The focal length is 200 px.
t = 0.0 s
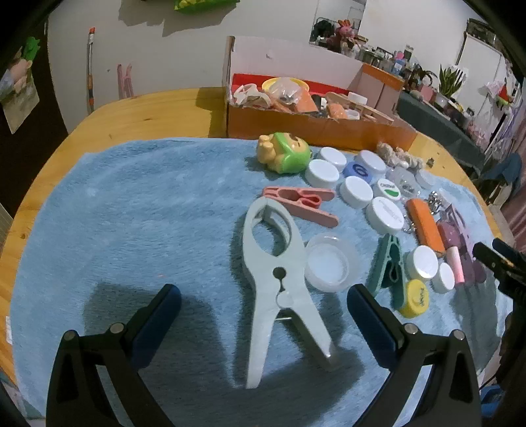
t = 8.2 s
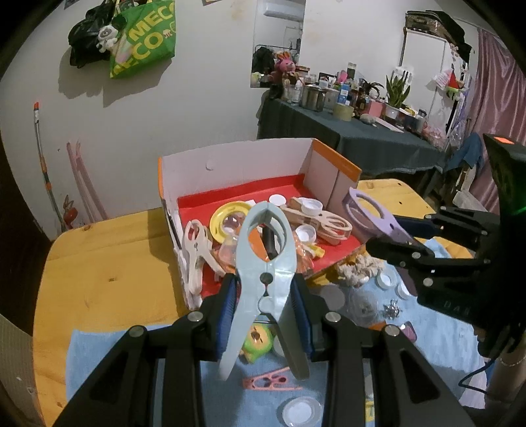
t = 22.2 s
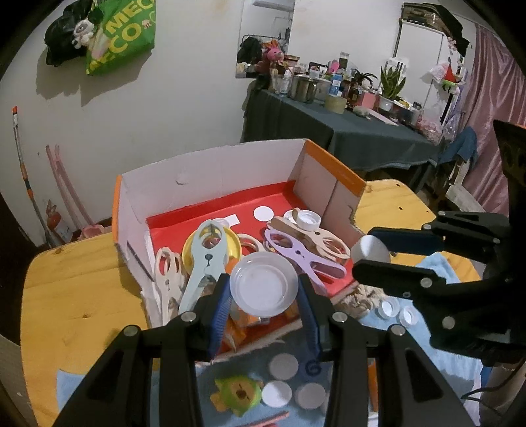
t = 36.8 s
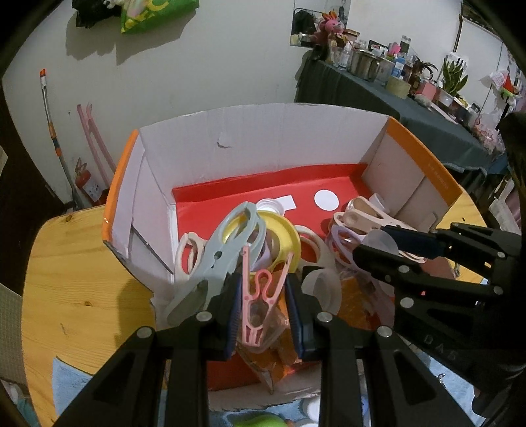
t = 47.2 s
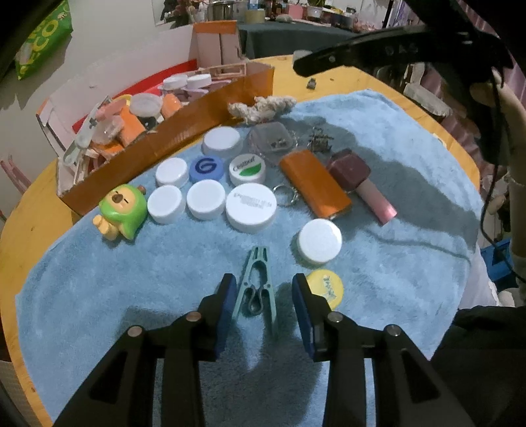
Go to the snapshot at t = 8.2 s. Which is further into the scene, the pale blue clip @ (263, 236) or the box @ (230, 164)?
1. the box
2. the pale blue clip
1
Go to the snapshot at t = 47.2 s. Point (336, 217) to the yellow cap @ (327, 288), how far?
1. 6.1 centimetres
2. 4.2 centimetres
1
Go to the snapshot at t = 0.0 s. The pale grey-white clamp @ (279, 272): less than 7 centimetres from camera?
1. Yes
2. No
2
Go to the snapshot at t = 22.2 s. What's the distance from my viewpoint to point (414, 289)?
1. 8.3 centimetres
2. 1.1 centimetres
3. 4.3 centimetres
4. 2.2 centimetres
1
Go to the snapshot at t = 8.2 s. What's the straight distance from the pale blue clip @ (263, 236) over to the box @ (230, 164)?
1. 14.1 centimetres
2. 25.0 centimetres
1
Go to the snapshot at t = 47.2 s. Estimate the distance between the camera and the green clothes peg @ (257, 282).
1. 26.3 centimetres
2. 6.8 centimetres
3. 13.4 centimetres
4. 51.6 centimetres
3
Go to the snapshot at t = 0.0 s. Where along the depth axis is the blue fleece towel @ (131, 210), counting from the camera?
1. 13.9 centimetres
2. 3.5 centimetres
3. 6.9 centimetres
1
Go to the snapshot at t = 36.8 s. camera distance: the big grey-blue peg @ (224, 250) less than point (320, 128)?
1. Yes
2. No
1
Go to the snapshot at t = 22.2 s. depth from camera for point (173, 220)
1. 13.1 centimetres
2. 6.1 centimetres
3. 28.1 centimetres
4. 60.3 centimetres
3
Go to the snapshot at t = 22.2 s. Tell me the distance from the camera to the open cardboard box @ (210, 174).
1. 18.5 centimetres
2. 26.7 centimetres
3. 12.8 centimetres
2
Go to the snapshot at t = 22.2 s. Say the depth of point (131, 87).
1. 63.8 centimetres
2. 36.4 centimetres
1
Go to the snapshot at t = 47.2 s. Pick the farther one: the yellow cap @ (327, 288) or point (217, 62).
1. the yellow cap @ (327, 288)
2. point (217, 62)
2
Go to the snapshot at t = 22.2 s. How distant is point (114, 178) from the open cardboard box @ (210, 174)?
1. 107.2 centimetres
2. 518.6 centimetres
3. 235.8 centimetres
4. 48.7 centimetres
1
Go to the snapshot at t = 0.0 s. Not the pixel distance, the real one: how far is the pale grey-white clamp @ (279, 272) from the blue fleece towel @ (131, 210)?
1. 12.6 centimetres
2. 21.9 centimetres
1
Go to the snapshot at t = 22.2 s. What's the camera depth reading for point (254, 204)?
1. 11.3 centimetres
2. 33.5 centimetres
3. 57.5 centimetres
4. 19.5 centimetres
2
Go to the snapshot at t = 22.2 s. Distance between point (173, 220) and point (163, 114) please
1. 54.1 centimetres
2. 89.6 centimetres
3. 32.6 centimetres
2
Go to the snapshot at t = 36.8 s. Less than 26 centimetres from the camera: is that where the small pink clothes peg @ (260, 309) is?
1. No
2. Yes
2
